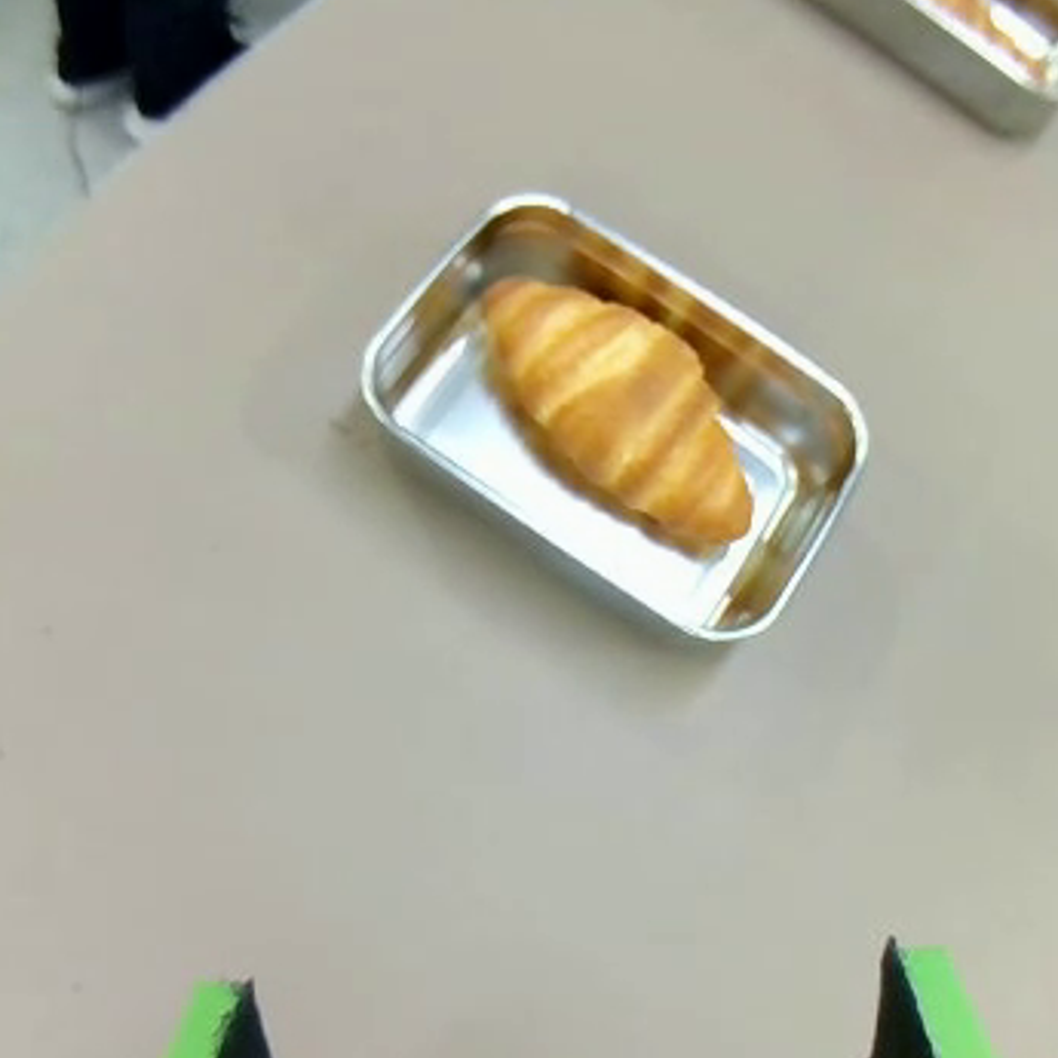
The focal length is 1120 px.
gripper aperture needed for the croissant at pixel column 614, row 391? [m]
About 0.071 m, judging by the image.
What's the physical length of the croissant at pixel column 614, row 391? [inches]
My estimate is 5.5 in.
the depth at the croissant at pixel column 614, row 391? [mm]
About 435 mm.
